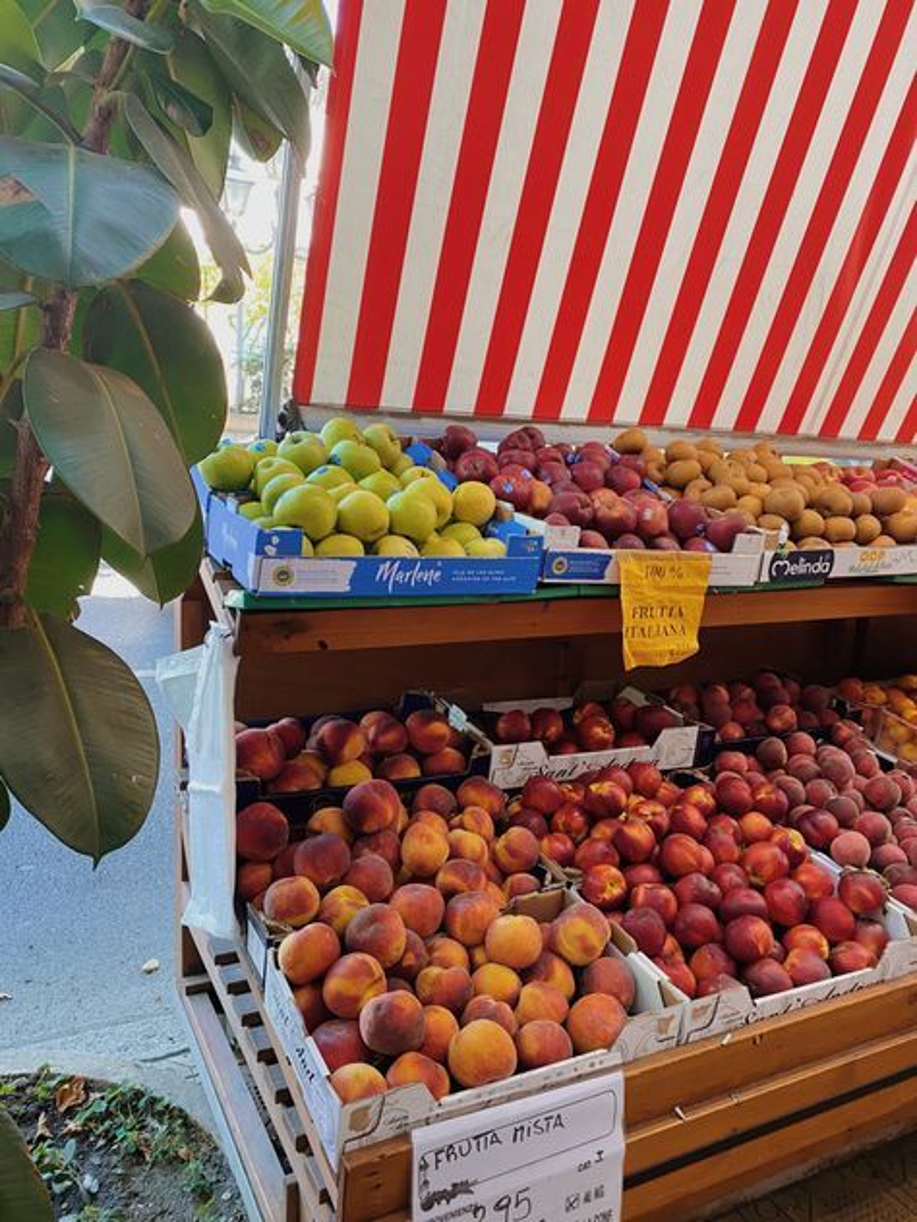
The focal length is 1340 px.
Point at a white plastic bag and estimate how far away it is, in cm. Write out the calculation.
Position in the image: (207, 776)
Endpoints: (211, 625), (215, 934)
Size in pixels = sqrt((215 - 211)**2 + (934 - 625)**2) = 309 px
Actual size ~ 33.1 cm
Depth = focal length * actual size / size in pixels = 1340 * 33.1 / 309 = 143.5 cm
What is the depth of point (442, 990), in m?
1.35
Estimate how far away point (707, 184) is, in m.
2.12
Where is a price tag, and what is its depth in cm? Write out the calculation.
Position in the image: (660, 606)
Endpoints: (650, 666), (670, 552)
Size in pixels = sqrt((670 - 650)**2 + (666 - 552)**2) = 116 px
Actual size ~ 14.2 cm
Depth = focal length * actual size / size in pixels = 1340 * 14.2 / 116 = 164.0 cm
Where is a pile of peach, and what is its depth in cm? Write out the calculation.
Position in the image: (426, 940)
Endpoints: (236, 828), (608, 1045)
Size in pixels = sqrt((608 - 236)**2 + (1045 - 828)**2) = 431 px
Actual size ~ 44.8 cm
Depth = focal length * actual size / size in pixels = 1340 * 44.8 / 431 = 139.3 cm
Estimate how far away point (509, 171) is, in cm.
194.6
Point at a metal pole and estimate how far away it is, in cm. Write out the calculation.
Position in the image: (281, 285)
Endpoints: (266, 436), (300, 68)
Size in pixels = sqrt((300 - 266)**2 + (436 - 68)**2) = 370 px
Actual size ~ 51.9 cm
Depth = focal length * actual size / size in pixels = 1340 * 51.9 / 370 = 188.0 cm
